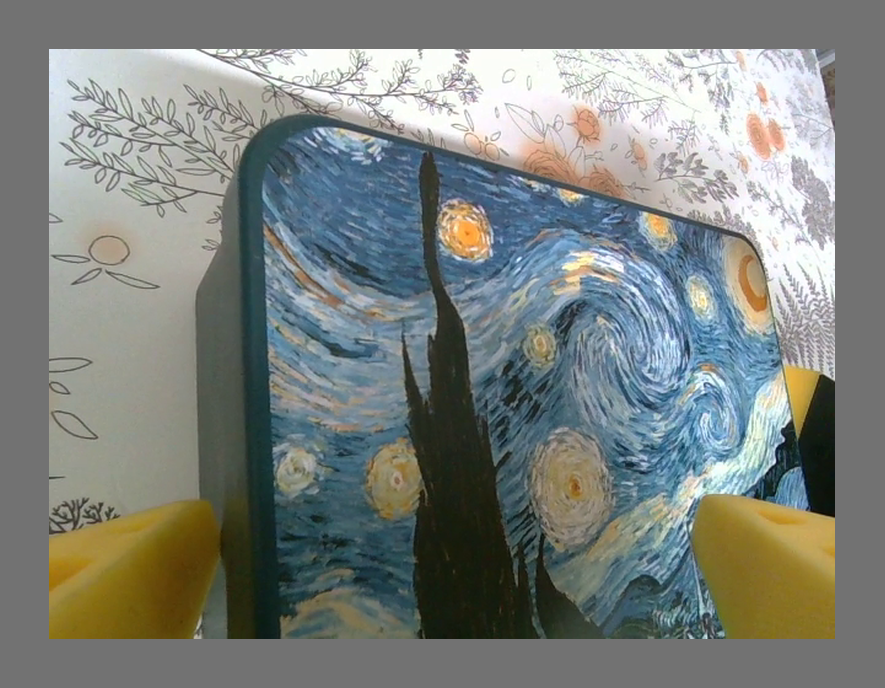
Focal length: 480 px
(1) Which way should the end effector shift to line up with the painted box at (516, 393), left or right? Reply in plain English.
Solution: Measured against the claw, the painted box at (516, 393) lies right.
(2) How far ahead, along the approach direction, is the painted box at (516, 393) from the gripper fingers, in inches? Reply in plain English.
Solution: The approach-axis offset between the TCP and the painted box at (516, 393) is 0.4 inches.
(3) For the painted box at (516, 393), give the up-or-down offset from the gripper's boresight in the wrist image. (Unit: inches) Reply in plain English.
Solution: In the end effector frame, the vertical misalignment between the approach axis and the painted box at (516, 393) is 0.9 inches up.
